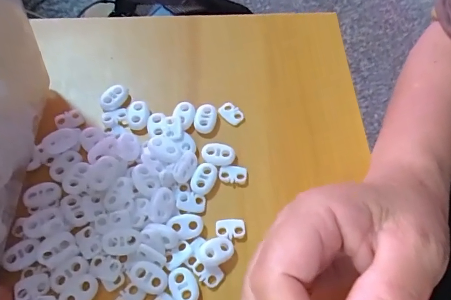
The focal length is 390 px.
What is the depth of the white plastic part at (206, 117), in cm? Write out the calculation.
Edges: (205, 104), (205, 134)
Real span ≈ 2.2 cm
Span in pixels = 134 - 104 = 30 px
Distance from the camera = focal length · real span / span in pixels = 390 · 2.2 / 30 = 28.6 cm
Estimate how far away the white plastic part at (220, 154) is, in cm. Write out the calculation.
Edges: (200, 155), (235, 155)
Real span ≈ 2.3 cm
Span in pixels = 235 - 200 = 35 px
Distance from the camera = focal length · real span / span in pixels = 390 · 2.3 / 35 = 25.6 cm
